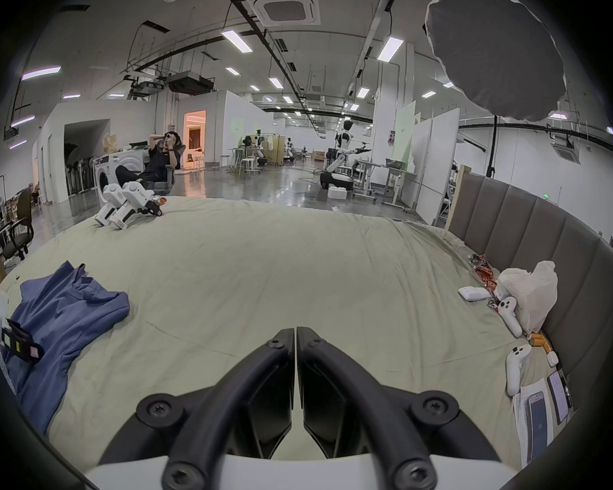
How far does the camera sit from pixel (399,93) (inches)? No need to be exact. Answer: 161 in
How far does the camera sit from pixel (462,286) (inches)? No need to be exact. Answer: 17 in
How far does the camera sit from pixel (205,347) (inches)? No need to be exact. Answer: 9 in
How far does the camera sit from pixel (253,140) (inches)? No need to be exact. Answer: 221 in
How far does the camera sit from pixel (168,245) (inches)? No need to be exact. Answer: 19 in
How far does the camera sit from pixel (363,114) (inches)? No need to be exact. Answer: 222 in
